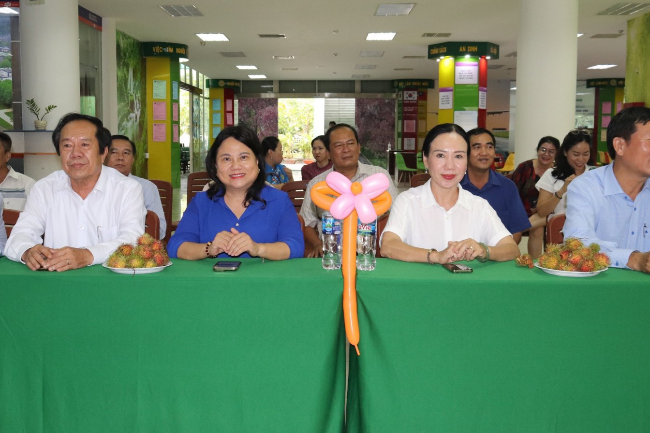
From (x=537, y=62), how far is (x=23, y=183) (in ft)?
22.6

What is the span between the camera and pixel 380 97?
23675 mm

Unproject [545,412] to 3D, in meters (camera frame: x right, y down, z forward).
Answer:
(0.70, 0.62, 1.98)

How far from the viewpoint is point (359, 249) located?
220 cm

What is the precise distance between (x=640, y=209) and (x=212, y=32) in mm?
11205

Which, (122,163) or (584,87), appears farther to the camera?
(584,87)

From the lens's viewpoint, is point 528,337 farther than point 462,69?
No

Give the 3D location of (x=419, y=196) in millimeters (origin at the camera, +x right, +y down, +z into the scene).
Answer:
(424, -89, 2788)

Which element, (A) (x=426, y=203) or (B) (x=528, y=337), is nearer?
(B) (x=528, y=337)

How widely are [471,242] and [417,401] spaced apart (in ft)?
2.13

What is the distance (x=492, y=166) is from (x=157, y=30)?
9.99 m

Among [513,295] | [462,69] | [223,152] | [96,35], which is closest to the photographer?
[513,295]

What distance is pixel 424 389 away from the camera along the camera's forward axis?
1.99 metres

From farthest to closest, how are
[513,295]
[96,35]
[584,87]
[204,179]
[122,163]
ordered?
[584,87], [96,35], [204,179], [122,163], [513,295]

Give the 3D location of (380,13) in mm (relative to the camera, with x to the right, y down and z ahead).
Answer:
(974, -3565, 10725)

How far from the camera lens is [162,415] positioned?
2.00 m

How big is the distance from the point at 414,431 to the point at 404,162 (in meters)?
17.2

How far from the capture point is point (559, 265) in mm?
2061

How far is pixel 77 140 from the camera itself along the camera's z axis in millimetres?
2693

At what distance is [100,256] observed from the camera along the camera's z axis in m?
2.27

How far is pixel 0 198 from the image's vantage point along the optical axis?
2.95 meters

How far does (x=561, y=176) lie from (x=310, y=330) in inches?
150

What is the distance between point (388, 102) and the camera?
24.3 meters
